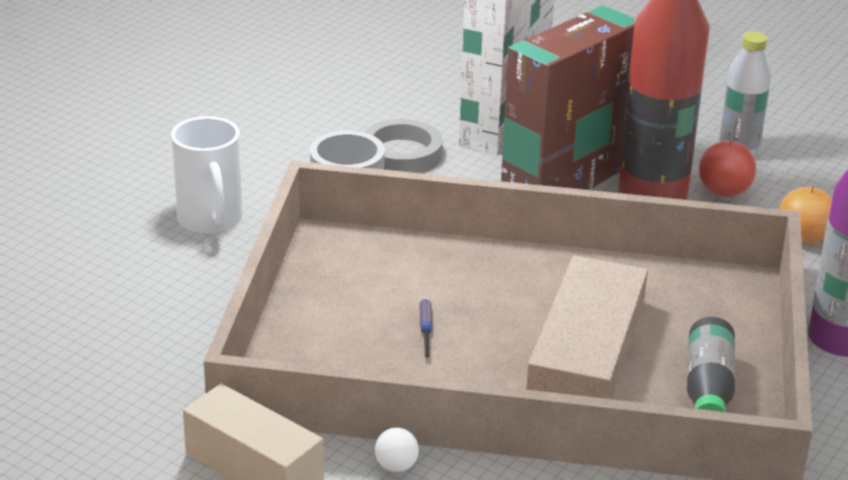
(1) how far between the bottle near (747, 94) and pixel (810, 325)
Answer in cm. Roughly is fine. Tell me briefly.
Solution: Around 39 centimetres, point to point.
(2) Looking at this photo, what's the depth of pixel (339, 228)? Answer in cm. Roughly is fine. Tell me briefly.
Solution: Around 205 centimetres.
(3) If I'm looking through this camera, how far away is the mug near (207, 174)? Answer in cm. Roughly is fine. Tell me briefly.
Solution: It's 199 centimetres away.
(4) Along the viewing direction, how far away is the box near (568, 102)? Answer in cm. Roughly is fine. Tell me briefly.
Solution: It's roughly 203 centimetres from the lens.
